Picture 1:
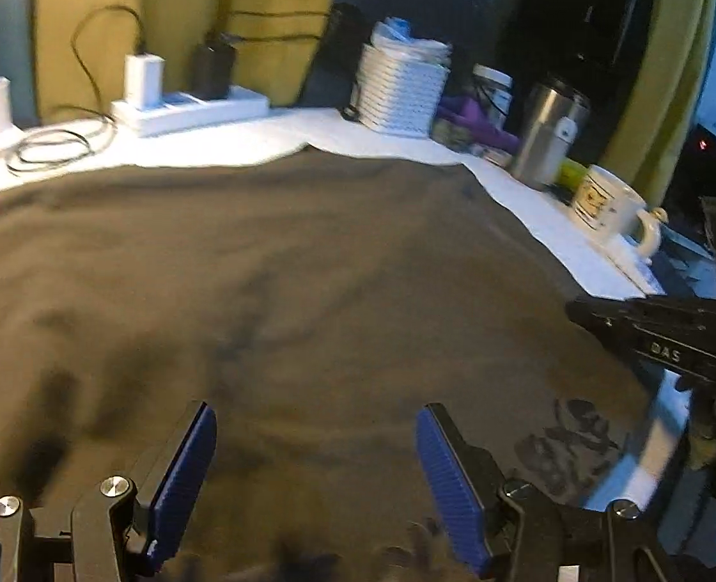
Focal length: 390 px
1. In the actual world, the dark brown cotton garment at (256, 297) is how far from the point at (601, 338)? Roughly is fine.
26 cm.
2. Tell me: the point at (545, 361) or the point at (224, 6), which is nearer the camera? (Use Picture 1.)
The point at (545, 361).
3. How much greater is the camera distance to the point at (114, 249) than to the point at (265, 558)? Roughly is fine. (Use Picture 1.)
9 cm.
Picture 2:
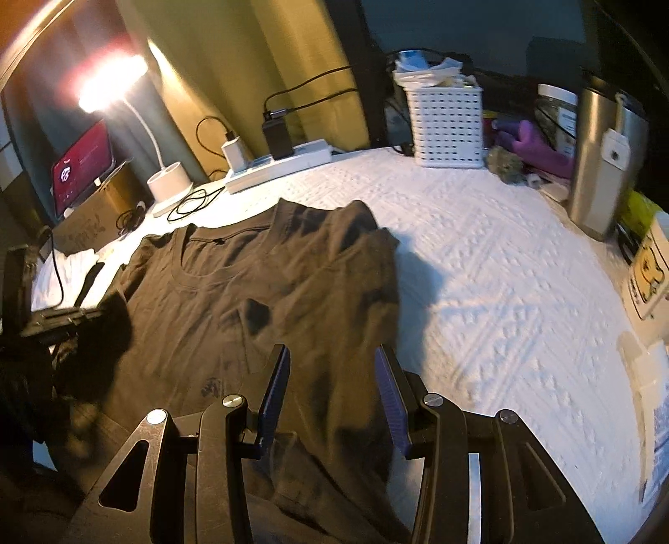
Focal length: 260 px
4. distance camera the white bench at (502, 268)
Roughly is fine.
18 cm.
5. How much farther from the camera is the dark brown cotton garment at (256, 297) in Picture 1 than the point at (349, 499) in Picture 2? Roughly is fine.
12 cm.
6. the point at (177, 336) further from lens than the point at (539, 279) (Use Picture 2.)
Yes.
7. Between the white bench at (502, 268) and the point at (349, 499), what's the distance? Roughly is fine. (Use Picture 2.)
20 cm.
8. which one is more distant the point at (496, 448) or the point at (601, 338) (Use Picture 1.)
The point at (601, 338).
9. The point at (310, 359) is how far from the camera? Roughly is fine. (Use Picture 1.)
20 cm.
